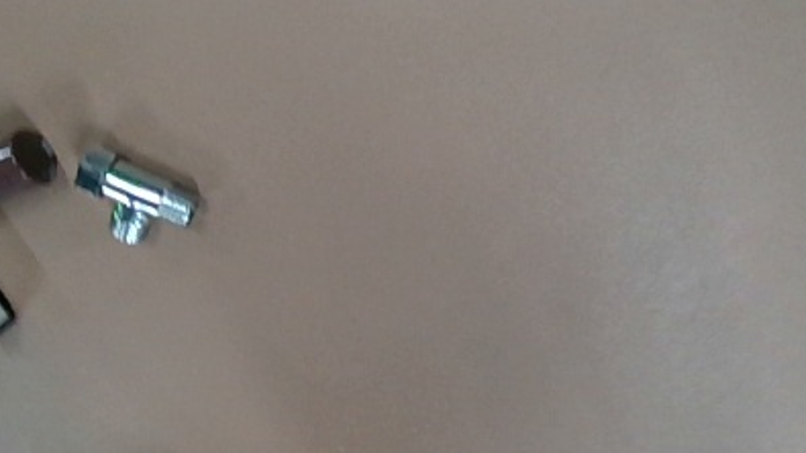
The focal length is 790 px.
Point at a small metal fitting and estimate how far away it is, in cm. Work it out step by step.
Location: (147, 196)
Edges: (75, 177), (179, 225)
Size in the image = sqrt((179 - 75)**2 + (225 - 177)**2) = 115 px
True size ~ 5.5 cm
Depth = focal length * true size / size in the image = 790 * 5.5 / 115 = 37.8 cm
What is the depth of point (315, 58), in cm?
37.0
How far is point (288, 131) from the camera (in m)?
0.39
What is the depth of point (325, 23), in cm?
36.3
